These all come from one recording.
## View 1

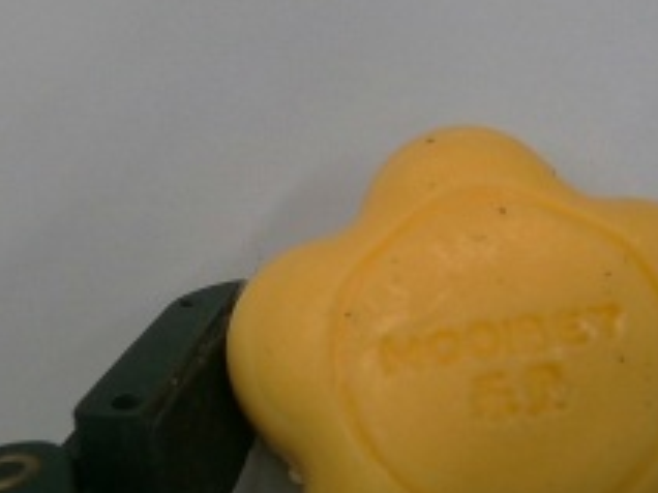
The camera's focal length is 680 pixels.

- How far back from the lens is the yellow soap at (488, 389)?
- 2.4 inches
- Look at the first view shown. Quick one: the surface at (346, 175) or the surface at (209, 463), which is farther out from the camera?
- the surface at (346, 175)
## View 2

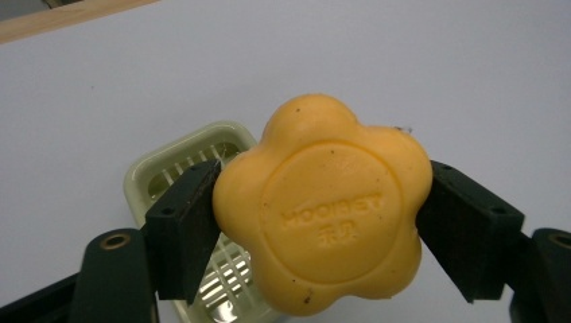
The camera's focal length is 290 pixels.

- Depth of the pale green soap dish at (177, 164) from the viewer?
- 7.6 inches
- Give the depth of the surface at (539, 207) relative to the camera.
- 8.4 inches
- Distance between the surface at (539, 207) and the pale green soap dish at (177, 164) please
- 10.3 inches
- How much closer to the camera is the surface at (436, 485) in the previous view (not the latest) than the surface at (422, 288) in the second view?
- 4.5 inches
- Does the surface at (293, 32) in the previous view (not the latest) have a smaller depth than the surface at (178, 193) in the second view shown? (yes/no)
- no
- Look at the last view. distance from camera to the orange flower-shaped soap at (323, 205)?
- 2.8 inches
